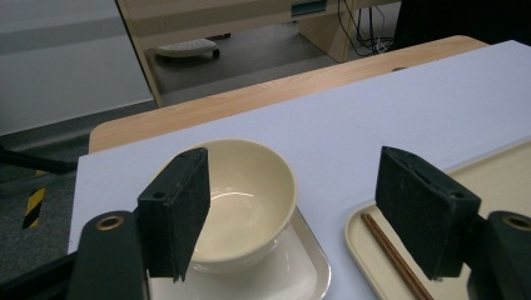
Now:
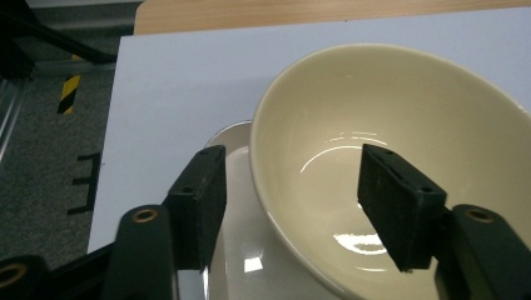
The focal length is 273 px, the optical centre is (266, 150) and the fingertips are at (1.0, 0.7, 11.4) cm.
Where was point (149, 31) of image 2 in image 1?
[99, 148]
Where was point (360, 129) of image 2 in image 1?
[227, 183]
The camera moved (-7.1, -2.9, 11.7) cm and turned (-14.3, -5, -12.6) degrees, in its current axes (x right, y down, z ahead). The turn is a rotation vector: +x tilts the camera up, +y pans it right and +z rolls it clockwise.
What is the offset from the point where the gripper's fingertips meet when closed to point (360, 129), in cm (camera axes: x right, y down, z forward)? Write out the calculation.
Match in image 1: (227, 183)
Lens distortion: small
With the camera's turn undone = (227, 183) rotated by (14.3, 5, 12.6) degrees = (252, 108)
Shift in x = 252 - 360 = -108 px
Pixels from centre = 252 - 266 = -14 px
Depth = (focal length × move right - pixels from centre × move ahead) / shift = (273 × (-7.1) - (-14) × 11.7) / (-108) = (-1938.3 - (-163.8)) / (-108) = -1774.5 / (-108) = 16.4 cm
Right of the camera = (x - centre x) × depth / focal length = (360 - 266) × 16.4 / 273 = 5.6 cm
Down from the camera = (y - centre y) × depth / focal length = (129 - 150) × 16.4 / 273 = -1.3 cm
From the fingertips = (right, down, depth) - fingertips = (5.6, -1.3, 16.4) - (1.0, 0.7, 11.4) = (4.6, -2.0, 5.0) cm
Is that point where the fingertips would close? no
